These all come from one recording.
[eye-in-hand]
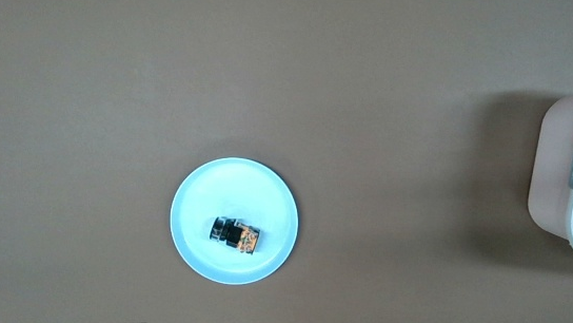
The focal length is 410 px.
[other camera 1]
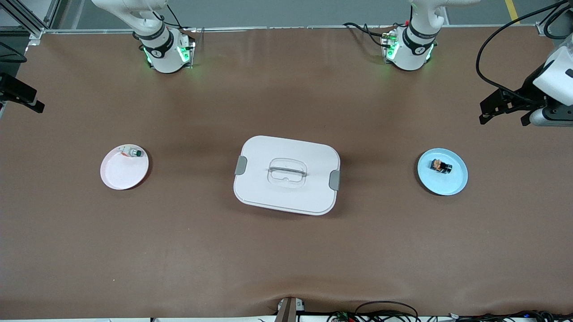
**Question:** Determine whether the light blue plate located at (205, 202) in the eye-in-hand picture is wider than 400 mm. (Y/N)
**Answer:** N

